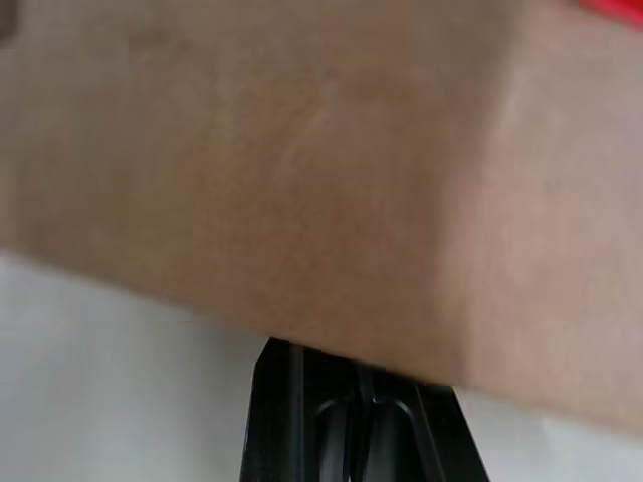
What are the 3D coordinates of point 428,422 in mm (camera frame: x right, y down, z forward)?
(17, 28, 60)

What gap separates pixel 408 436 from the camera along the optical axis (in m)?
0.059

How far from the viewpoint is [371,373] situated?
0.216ft

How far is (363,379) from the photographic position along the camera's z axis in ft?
0.213

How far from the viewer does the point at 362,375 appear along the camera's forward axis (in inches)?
2.58

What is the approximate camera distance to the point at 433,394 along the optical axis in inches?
2.52

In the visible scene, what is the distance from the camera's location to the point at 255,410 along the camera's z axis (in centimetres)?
6.0

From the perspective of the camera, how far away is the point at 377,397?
0.204ft

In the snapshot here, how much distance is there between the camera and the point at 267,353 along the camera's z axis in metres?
0.069

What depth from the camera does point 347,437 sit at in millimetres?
63
